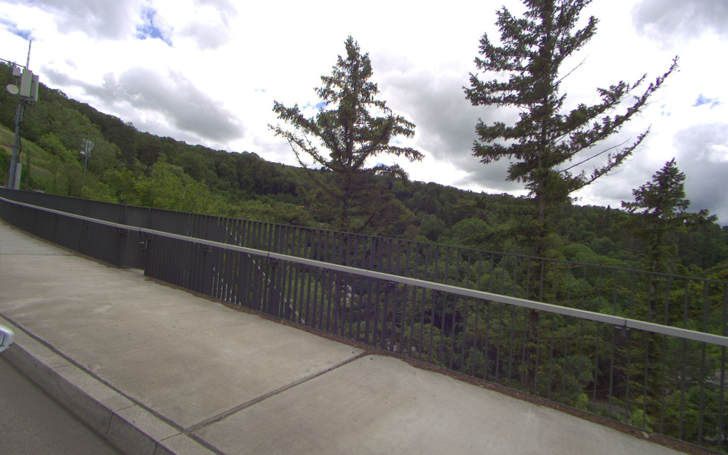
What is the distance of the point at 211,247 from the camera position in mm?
6066

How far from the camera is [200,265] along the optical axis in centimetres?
634

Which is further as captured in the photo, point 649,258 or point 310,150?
point 310,150

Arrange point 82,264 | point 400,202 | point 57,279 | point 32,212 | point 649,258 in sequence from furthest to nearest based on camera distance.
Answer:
point 400,202 → point 32,212 → point 649,258 → point 82,264 → point 57,279

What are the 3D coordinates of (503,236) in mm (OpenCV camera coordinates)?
(4393, -48, 11933)

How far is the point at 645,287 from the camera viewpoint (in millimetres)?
8841

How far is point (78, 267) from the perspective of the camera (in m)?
7.62

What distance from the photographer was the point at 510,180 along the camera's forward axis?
13339mm

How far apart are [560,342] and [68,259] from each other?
1320cm

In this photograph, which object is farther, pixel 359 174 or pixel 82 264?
pixel 359 174

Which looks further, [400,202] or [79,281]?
[400,202]

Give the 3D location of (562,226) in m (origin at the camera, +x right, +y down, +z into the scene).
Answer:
(5.23, -0.27, 9.94)

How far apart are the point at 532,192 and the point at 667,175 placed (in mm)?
2963

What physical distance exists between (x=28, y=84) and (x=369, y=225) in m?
29.3

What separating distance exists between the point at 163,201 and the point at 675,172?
44.9 ft

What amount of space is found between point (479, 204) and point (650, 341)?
5.92 metres

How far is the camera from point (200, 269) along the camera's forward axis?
633 centimetres

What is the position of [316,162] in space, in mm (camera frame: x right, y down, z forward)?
(-1943, -2848, 14762)

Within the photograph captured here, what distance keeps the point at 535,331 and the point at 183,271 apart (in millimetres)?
8694

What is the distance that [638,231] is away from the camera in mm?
9632

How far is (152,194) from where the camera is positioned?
13.2m

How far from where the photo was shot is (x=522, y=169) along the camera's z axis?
11.6 meters

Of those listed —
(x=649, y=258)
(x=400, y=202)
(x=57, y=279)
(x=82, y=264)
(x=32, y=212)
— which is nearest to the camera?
(x=57, y=279)
